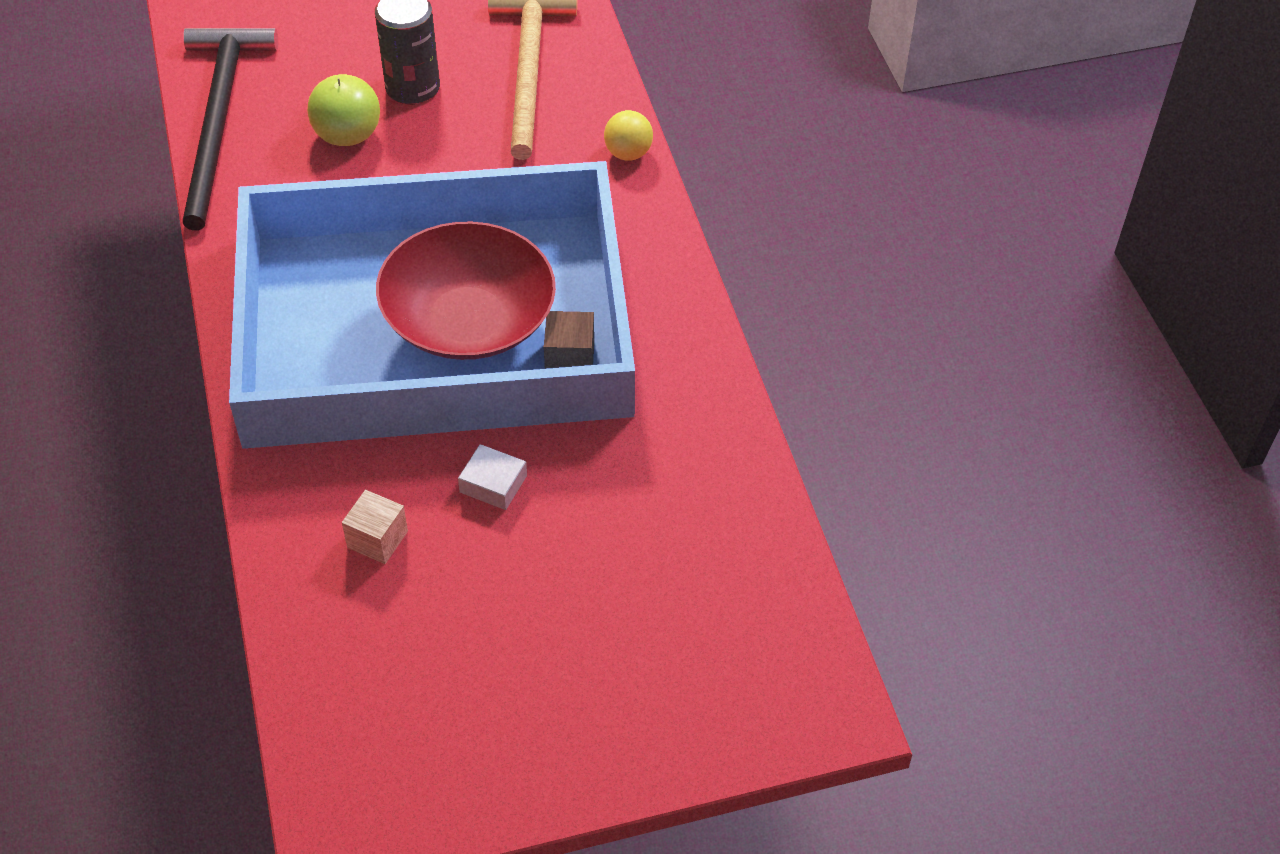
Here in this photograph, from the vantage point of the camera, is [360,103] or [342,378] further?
[360,103]

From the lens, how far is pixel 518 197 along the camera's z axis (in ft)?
6.34

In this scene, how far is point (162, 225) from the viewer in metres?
2.98

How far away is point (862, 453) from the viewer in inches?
106.22

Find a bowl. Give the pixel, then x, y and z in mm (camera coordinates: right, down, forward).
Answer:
(465, 290), at (-187, -146, 1865)

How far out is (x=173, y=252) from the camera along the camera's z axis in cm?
294.4

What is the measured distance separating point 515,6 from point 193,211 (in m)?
0.50

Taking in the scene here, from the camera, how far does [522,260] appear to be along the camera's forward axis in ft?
6.11

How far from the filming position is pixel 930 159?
10.161ft

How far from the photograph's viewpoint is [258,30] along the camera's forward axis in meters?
2.12

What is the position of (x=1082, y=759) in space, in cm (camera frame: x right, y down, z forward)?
(60.5, 45.5, 238.3)

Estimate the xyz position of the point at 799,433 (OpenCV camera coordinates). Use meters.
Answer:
(0.249, 0.010, 2.721)

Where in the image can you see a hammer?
(528,62)

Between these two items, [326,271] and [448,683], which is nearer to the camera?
[448,683]

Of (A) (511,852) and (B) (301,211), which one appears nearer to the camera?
(A) (511,852)

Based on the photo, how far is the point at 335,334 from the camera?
1.86 metres

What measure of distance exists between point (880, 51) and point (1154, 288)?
0.75m

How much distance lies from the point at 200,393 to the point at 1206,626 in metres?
1.57

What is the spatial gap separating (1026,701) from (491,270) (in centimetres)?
105.4
